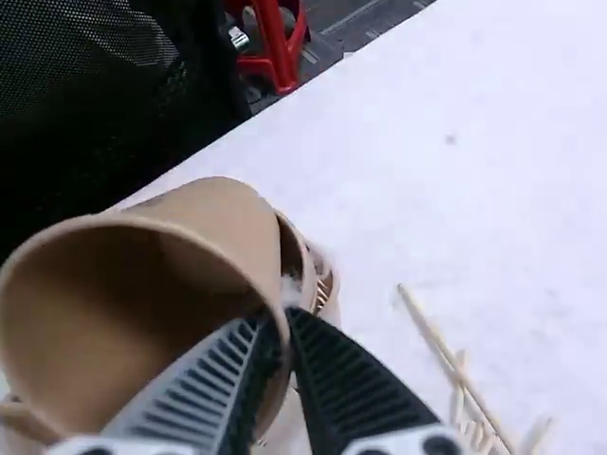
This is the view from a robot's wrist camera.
Input: What's the camera's distance to the point at (465, 356)? Answer in a sentence.
Output: The camera's distance to the point at (465, 356) comes out to 32.0 centimetres.
Input: I'd like to know which is nearer the camera: the point at (482, 276) or the red stool at (275, 39). Answer in a sentence.
Output: Looking at the point at (482, 276) and the red stool at (275, 39), what sits nearer the lens is the point at (482, 276).
Input: Which is closer to the camera if you compare the point at (586, 380) and the point at (451, 38)? Answer in a sentence.
Output: Looking at the point at (586, 380) and the point at (451, 38), the camera sits closer to the point at (586, 380).
Input: Need depth of the point at (363, 392) from the camera. Answer in a sentence.
Output: The range from the camera to the point at (363, 392) is 9.6 centimetres.
